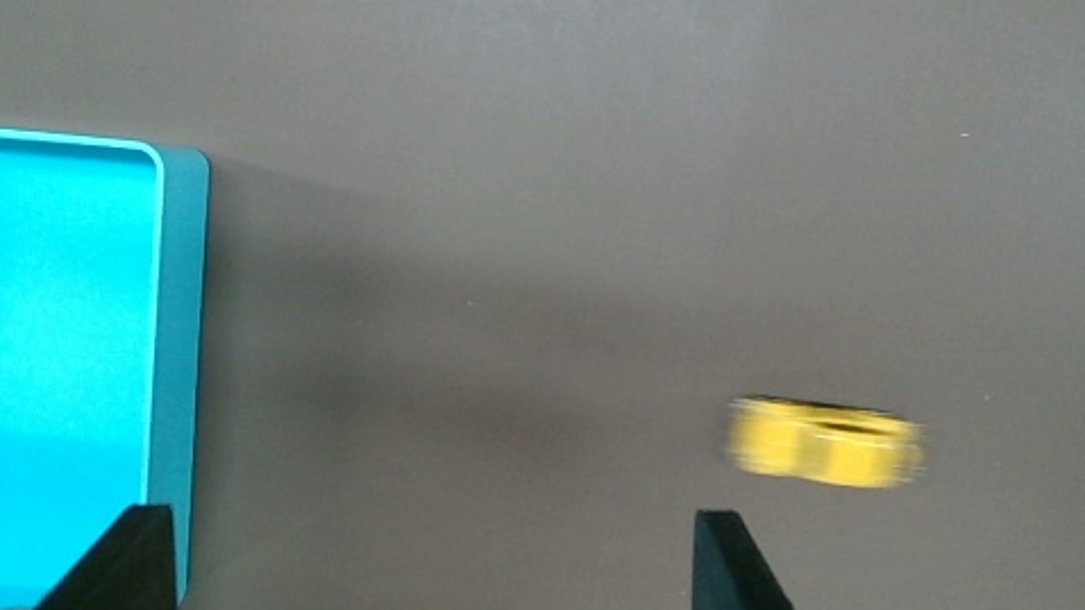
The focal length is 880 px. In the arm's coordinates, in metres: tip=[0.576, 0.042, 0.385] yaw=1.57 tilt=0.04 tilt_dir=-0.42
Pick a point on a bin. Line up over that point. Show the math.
Bin: at (182, 323)
Going straight down, the gripper lands at: (487, 215)
Error right in the picture: about -0.182 m
Error up in the picture: about -0.056 m
Picture right, in the arm's axes = (cos(yaw), sin(yaw)) = (cos(1.57), sin(1.57)) = (0.001, 1.000)
Picture up, in the arm's axes = (-sin(yaw), cos(yaw)) = (-1.000, 0.001)
Move = error right * picture right + error up * picture up = -0.182 * (0.001, 1.000) + (-0.056) * (-1.000, 0.001) = (0.056, -0.182) m
Goal = tip + move = (0.576, 0.042) + (0.056, -0.182) = (0.632, -0.140) m
Distance to move = sqrt(0.056^2 + (-0.182)^2) = 0.190 m
Lined up to begin with (within 0.02 m)? 0.190 >= 0.02, so no
